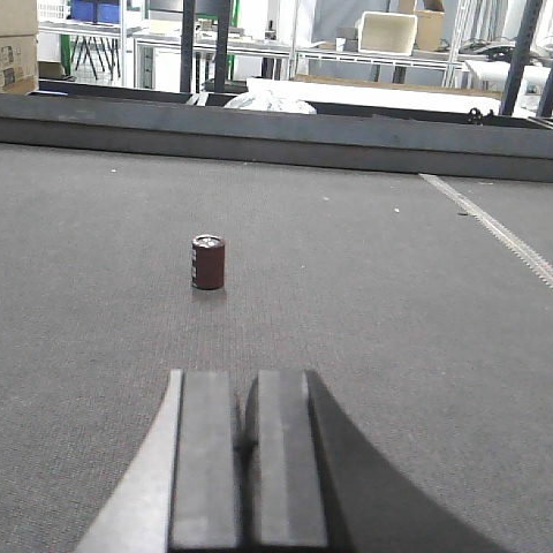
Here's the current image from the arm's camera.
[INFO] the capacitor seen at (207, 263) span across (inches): 1.1
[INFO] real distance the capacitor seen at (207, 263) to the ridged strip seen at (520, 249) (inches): 15.0
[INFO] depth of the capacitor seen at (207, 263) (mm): 489
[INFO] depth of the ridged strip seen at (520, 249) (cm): 65.1
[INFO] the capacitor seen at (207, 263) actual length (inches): 1.9
